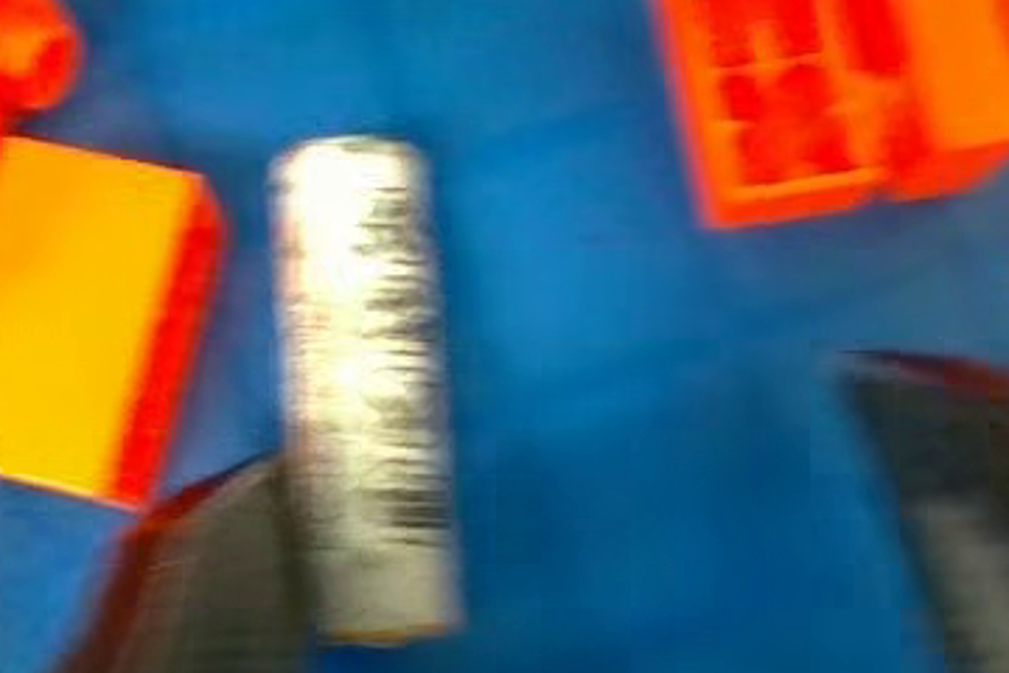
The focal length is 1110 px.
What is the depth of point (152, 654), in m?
0.072
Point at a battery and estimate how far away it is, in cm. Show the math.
Position in the image: (368, 427)
Edge pixels: (346, 140), (382, 643)
Size in pixels = sqrt((382 - 346)^2 + (643 - 140)^2) = 504 px
True size ≈ 4.9 cm
Depth = focal length * true size / size in pixels = 1110 * 4.9 / 504 = 10.8 cm
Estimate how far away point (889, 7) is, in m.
0.104
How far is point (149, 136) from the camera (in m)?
0.121
